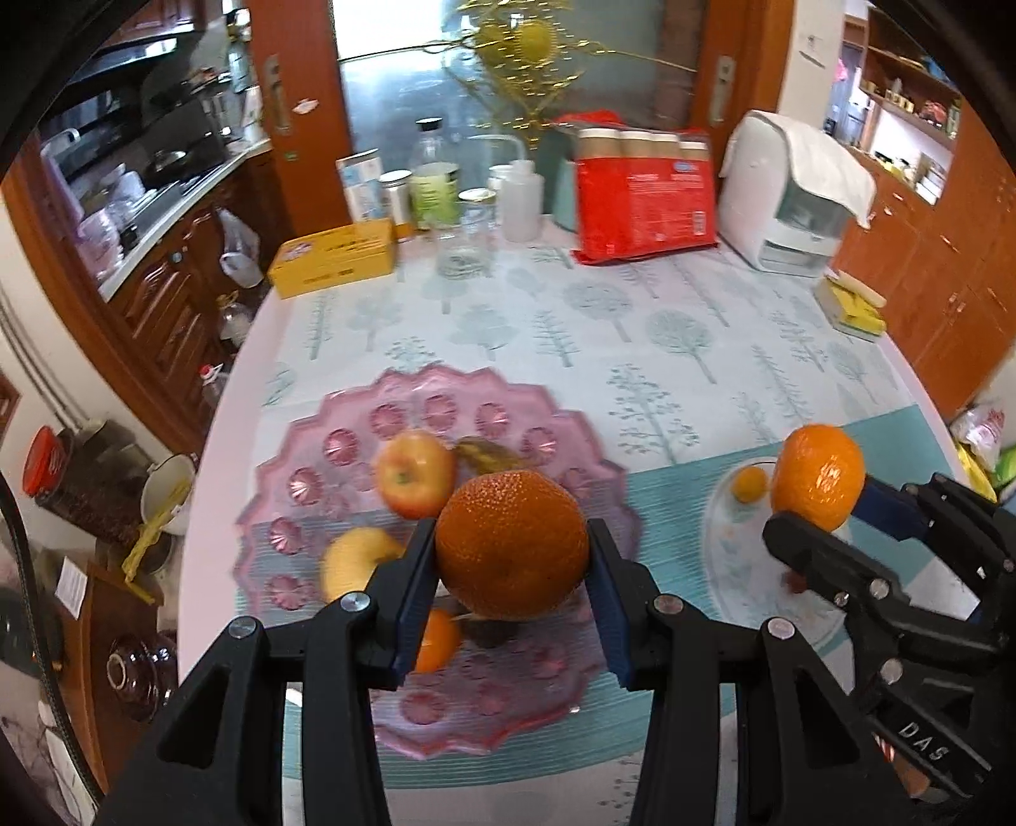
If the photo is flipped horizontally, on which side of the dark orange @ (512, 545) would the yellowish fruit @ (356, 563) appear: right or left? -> right
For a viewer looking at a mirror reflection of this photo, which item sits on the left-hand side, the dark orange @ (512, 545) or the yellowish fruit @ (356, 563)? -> the dark orange
